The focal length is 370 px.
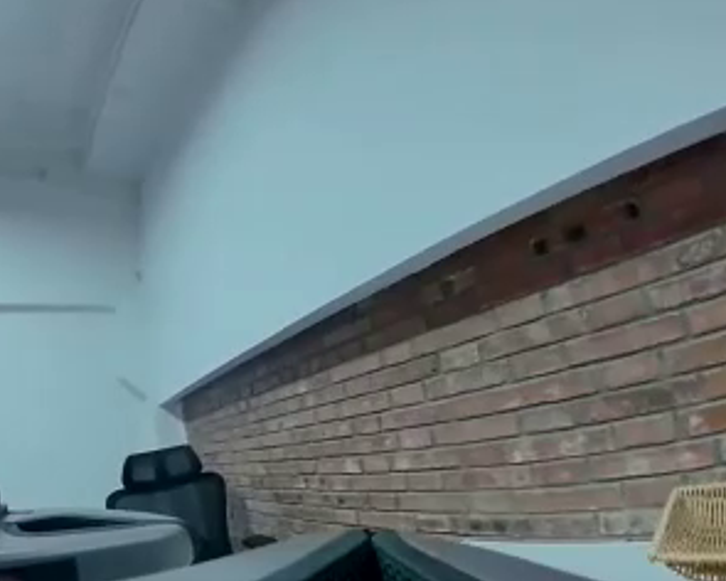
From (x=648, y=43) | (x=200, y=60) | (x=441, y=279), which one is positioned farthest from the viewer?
(x=200, y=60)

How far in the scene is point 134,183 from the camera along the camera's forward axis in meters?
2.780

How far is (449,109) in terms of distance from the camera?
77.0 centimetres

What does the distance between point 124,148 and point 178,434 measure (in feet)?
6.697

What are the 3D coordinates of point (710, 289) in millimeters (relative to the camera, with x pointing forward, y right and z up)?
(507, 598, 22)

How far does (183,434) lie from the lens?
7.187 feet

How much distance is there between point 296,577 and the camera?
0.230 ft

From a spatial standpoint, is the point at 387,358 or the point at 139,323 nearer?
the point at 387,358

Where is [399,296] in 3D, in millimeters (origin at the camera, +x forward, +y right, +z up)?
(1006, 99, -16)

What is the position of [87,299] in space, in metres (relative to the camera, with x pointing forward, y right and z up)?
(2.311, -1.930, -0.009)

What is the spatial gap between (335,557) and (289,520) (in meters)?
1.510

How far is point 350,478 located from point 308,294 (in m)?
0.590

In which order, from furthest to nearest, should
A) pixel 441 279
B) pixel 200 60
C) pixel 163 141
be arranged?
pixel 163 141 → pixel 200 60 → pixel 441 279

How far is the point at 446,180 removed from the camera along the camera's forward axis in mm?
761

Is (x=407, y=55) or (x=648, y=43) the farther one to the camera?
(x=407, y=55)

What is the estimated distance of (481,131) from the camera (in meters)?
0.712

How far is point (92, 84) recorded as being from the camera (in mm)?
1961

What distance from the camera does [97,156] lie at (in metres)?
2.391

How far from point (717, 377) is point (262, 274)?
123.9 cm

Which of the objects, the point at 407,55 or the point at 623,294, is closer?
the point at 623,294

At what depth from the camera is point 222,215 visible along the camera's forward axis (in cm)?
153.0

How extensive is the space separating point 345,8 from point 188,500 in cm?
195.7

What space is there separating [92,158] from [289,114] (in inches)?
83.95
